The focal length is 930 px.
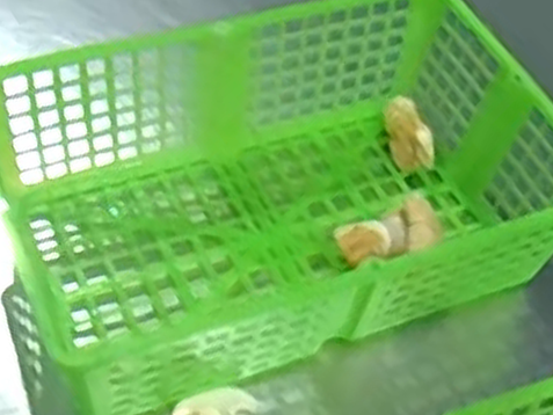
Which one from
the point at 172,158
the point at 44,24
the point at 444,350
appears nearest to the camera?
the point at 444,350

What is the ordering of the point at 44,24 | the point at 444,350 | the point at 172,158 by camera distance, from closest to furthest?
the point at 444,350
the point at 172,158
the point at 44,24

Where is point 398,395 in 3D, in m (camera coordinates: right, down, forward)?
(0.074, 0.114, 0.565)

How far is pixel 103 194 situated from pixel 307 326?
0.189 meters

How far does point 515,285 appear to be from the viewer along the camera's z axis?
620 millimetres

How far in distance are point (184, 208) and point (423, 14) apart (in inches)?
9.08

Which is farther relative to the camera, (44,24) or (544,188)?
(44,24)

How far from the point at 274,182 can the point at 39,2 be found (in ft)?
0.931

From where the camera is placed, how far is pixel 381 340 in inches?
23.44

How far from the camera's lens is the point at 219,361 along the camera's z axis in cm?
51.5

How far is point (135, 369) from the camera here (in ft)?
1.600

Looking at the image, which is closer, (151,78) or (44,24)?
(151,78)

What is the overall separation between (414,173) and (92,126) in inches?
9.17

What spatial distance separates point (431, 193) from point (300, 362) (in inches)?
7.01

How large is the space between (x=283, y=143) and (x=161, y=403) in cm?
23.3

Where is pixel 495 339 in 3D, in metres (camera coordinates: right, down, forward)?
(0.141, 0.084, 0.601)

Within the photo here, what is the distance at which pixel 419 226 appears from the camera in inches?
22.94

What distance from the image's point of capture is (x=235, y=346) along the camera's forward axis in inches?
20.02

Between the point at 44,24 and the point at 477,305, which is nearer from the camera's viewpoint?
the point at 477,305

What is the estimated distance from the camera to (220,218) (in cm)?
62.8

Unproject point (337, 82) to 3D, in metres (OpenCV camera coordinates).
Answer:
(0.046, -0.092, 0.691)

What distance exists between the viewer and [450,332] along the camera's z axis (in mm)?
607

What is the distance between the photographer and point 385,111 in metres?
0.702
